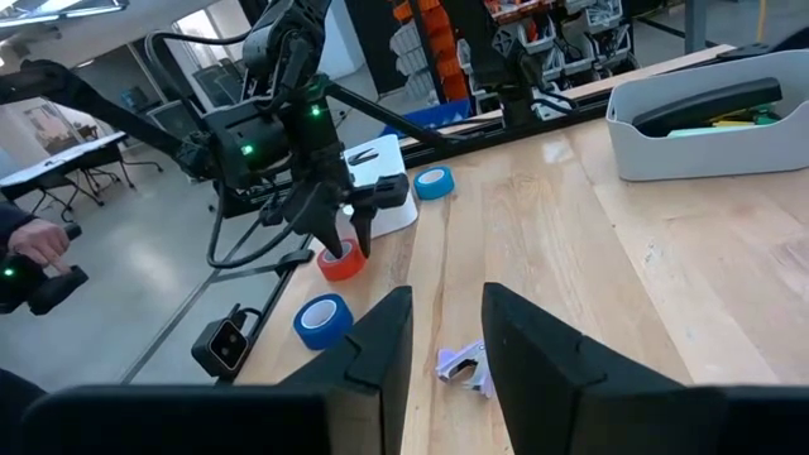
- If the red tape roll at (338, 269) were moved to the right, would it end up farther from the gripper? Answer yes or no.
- No
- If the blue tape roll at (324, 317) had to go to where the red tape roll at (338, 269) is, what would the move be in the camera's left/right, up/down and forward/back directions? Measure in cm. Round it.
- 0 cm right, then 4 cm up, then 8 cm forward
